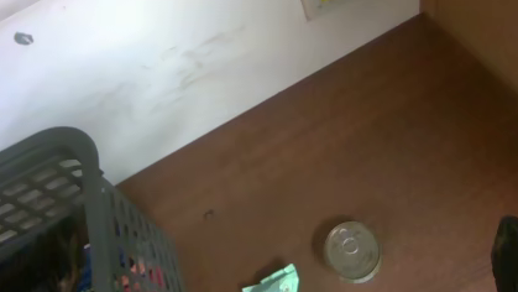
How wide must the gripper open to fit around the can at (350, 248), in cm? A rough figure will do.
Close to 8 cm.
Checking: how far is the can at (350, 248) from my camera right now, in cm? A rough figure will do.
The depth is 54 cm.
